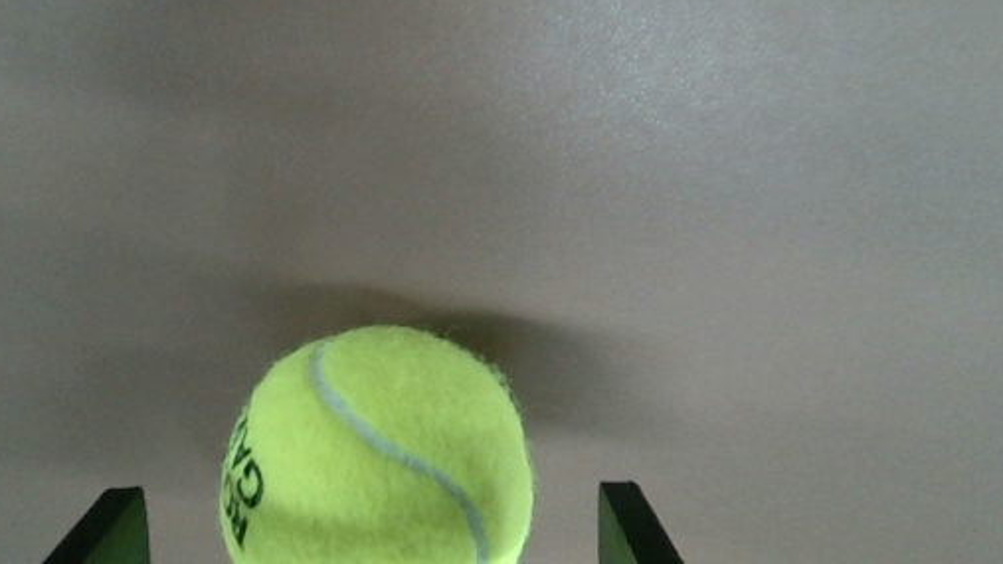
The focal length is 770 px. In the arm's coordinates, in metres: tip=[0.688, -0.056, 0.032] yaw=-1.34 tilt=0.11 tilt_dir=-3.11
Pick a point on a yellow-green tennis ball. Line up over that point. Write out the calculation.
Yellow-green tennis ball: at (376, 477)
Spot straight below the gripper: (373, 497)
Offset right in the picture ≈ 0.001 m
Offset up in the picture ≈ 0.014 m
Picture right, in the arm's axes = (cos(yaw), sin(yaw)) = (cos(-1.34), sin(-1.34)) = (0.229, -0.973)
Picture up, in the arm's axes = (-sin(yaw), cos(yaw)) = (0.973, 0.229)
Move = offset right · picture right + offset up · picture up = 0.001 · (0.229, -0.973) + 0.014 · (0.973, 0.229) = (0.014, 0.002) m
Target = tip + move = (0.688, -0.056) + (0.014, 0.002) = (0.702, -0.054) m
Length of the move = √(0.014² + 0.002²) = 0.014 m
Already lined up (within 0.02 m)? 0.014 < 0.02, so yes
